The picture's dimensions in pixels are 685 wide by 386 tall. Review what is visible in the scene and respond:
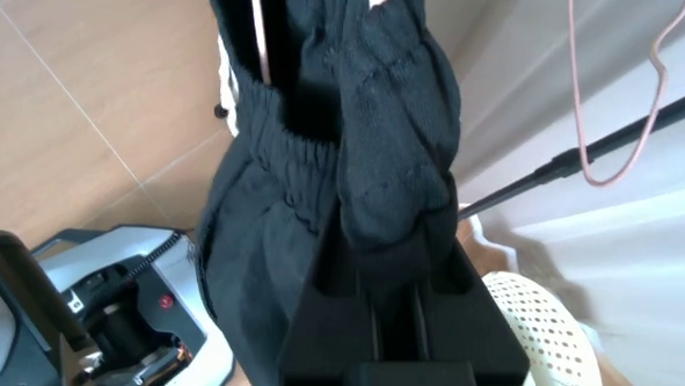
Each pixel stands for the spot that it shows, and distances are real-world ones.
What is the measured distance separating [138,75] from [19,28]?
401 mm

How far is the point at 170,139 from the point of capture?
126.4cm

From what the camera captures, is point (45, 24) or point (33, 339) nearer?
point (33, 339)

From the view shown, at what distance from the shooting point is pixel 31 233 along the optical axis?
1.10 metres

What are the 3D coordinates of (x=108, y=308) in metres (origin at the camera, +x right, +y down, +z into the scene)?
(-0.547, 0.271, 0.871)

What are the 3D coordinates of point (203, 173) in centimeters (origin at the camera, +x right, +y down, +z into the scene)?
(-46.4, -6.6, 125.0)

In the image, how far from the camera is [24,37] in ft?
4.09

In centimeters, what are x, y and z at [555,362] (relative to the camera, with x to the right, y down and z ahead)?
(59.5, 47.2, 101.5)

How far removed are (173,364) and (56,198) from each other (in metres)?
0.66

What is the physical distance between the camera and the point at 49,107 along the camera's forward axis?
120.6cm

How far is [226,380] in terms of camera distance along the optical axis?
856 millimetres

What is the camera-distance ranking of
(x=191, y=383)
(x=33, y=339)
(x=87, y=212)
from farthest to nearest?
(x=87, y=212)
(x=191, y=383)
(x=33, y=339)

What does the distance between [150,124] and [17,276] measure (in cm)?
102.0

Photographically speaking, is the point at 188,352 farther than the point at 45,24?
No

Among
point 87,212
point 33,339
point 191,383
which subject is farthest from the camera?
point 87,212

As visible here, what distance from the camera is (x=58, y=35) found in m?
1.27

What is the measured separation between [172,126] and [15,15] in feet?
2.10

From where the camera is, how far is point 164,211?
1.20 metres

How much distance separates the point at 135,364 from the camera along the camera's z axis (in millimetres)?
834

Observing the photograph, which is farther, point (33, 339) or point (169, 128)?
point (169, 128)

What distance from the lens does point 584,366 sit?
3.116 ft

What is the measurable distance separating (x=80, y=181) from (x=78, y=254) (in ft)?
1.31

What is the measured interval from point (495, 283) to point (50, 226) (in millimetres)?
1325
